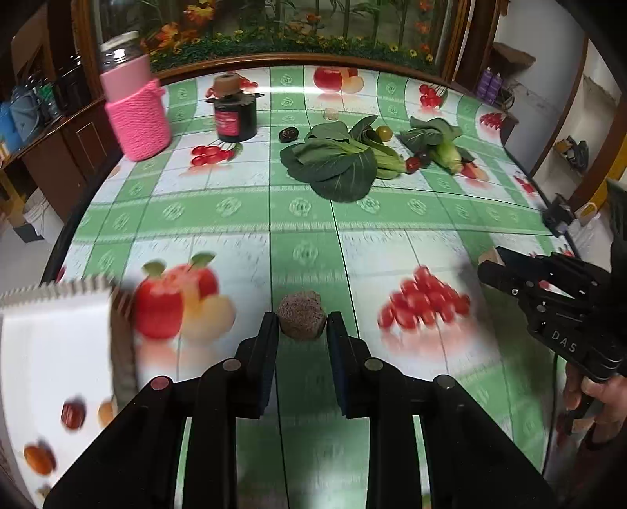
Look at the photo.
From this vantage point, how far off is the black jar seen at 235,116?
(A) 55 cm
(B) 25 cm
(C) 118 cm
(B)
From this vantage point, how far off is the dark fruit seen at 288,134?
(A) 15 cm
(B) 28 cm
(B)
From this vantage point, how far off is the pink knitted jar seen at 135,114?
(A) 97 cm
(B) 21 cm
(C) 9 cm
(D) 45 cm
(B)
From this vantage point, how far off is the brown rough ball-shaped fruit seen at 301,320?
(A) 51 cm
(B) 24 cm
(C) 11 cm
(C)
From this vantage point, how far off is point 403,257?
(A) 20 cm
(B) 122 cm
(C) 36 cm
(D) 67 cm
(A)
